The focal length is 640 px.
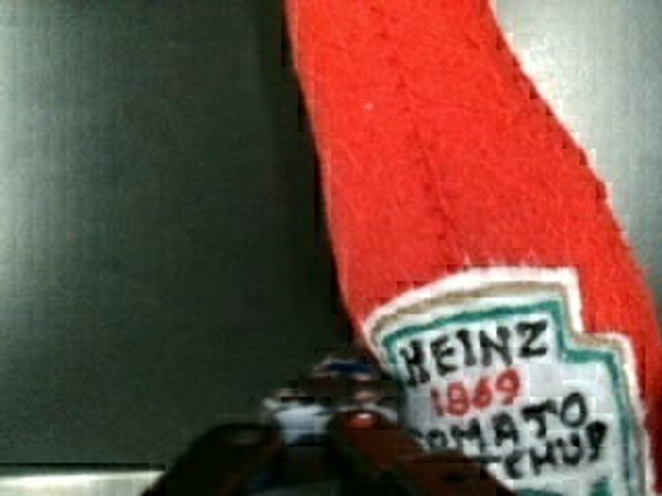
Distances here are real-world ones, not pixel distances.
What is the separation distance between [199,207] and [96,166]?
32 millimetres

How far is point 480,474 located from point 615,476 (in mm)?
59

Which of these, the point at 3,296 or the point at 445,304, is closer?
the point at 445,304

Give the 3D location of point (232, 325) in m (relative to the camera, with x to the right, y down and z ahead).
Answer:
(-0.028, 0.022, 0.188)

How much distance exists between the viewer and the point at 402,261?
133 mm

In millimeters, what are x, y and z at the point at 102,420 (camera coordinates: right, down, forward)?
(-66, 50, 194)

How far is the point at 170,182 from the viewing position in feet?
0.621

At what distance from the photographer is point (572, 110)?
0.641ft

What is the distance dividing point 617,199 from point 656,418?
0.271 ft

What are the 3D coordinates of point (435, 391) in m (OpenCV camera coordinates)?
(0.021, 0.029, 0.130)

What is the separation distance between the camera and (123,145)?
0.191 m

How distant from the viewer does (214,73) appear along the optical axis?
18.7 centimetres

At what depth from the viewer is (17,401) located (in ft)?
0.646

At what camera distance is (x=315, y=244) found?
0.606 feet

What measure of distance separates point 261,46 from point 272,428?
0.118m

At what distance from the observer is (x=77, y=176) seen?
0.192 metres

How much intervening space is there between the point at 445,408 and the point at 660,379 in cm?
4.8

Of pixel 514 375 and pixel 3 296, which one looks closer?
pixel 514 375

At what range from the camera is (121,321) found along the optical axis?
192 millimetres

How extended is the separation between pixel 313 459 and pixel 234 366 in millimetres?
86

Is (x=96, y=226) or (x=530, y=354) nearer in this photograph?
(x=530, y=354)
